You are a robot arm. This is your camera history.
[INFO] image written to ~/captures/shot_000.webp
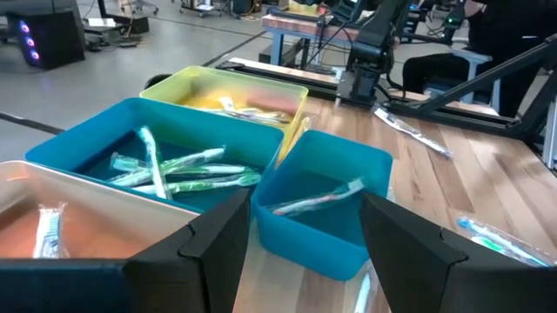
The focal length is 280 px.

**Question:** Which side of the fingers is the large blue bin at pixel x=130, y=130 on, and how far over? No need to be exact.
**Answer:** Left by 248 mm.

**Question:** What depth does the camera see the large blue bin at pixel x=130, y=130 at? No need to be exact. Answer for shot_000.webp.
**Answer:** 445 mm.

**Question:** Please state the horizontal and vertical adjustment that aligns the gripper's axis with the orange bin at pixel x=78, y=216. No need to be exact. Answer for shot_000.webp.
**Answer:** Left by 228 mm; down by 106 mm.

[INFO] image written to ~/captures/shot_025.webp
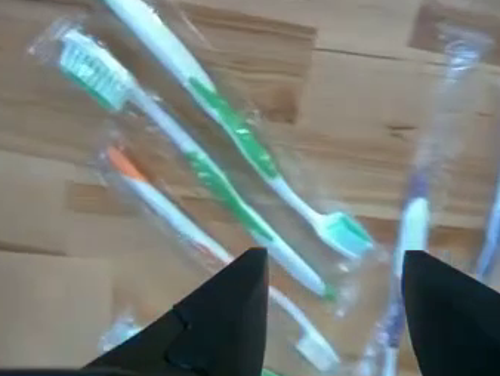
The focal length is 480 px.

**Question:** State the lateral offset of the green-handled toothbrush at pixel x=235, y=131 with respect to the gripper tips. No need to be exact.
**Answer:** Left by 34 mm.

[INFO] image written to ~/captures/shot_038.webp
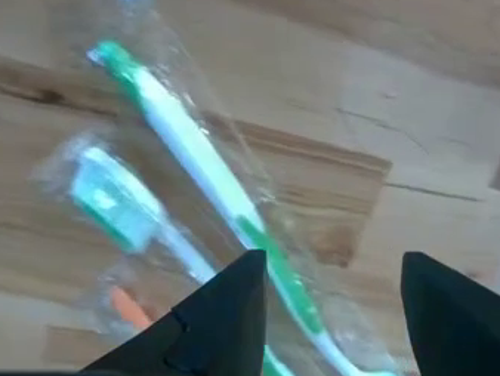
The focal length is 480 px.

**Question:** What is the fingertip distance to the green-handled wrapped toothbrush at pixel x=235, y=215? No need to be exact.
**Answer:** 50 mm.

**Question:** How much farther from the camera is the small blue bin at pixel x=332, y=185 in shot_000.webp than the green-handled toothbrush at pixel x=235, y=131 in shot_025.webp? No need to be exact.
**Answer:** 209 mm.

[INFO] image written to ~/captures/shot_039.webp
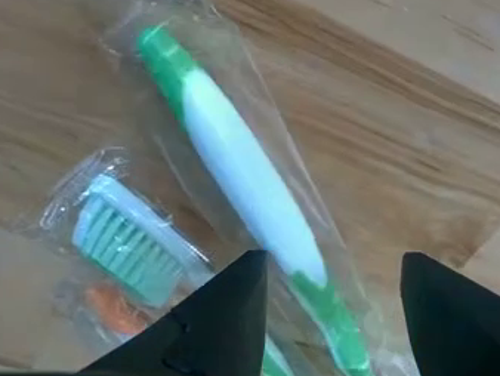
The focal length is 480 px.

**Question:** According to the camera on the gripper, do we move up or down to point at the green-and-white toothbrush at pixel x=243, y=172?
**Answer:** Up.

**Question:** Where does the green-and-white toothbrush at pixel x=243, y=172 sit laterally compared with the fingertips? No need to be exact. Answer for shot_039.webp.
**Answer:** Left by 19 mm.

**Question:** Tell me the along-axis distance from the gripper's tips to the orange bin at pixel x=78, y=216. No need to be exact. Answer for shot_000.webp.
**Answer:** 164 mm.

